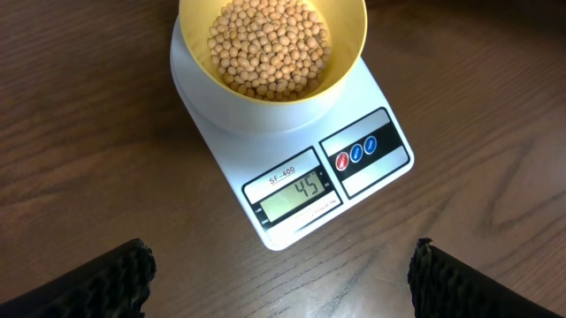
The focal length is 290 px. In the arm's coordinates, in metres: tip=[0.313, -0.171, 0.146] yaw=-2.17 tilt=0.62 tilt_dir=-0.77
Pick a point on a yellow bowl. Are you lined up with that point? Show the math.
Yellow bowl: pixel (342, 13)
Spot straight below the gripper: (263, 228)
Gap right in the picture ≈ 0.052 m
Gap up in the picture ≈ 0.155 m
Picture right, in the arm's axes = (cos(yaw), sin(yaw)) = (cos(-2.17), sin(-2.17)) = (-0.564, -0.826)
Picture up, in the arm's axes = (-sin(yaw), cos(yaw)) = (0.826, -0.564)
Move = gap right * picture right + gap up * picture up = 0.052 * (-0.564, -0.826) + 0.155 * (0.826, -0.564) = (0.099, -0.130) m
Goal = tip + move = (0.313, -0.171) + (0.099, -0.130) = (0.412, -0.301) m
Length of the move = sqrt(0.099^2 + (-0.130)^2) = 0.163 m
Lined up (within 0.02 m)? 0.163 >= 0.02, so no
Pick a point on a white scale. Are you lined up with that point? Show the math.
White scale: pixel (302, 172)
Spot straight below the gripper: (263, 228)
Gap right in the picture ≈ 0.030 m
Gap up in the picture ≈ 0.045 m
Picture right, in the arm's axes = (cos(yaw), sin(yaw)) = (cos(-2.17), sin(-2.17)) = (-0.564, -0.826)
Picture up, in the arm's axes = (-sin(yaw), cos(yaw)) = (0.826, -0.564)
Move = gap right * picture right + gap up * picture up = 0.030 * (-0.564, -0.826) + 0.045 * (0.826, -0.564) = (0.020, -0.050) m
Goal = tip + move = (0.313, -0.171) + (0.020, -0.050) = (0.333, -0.221) m
Length of the move = sqrt(0.020^2 + (-0.050)^2) = 0.054 m
Lined up (within 0.02 m)? 0.054 >= 0.02, so no
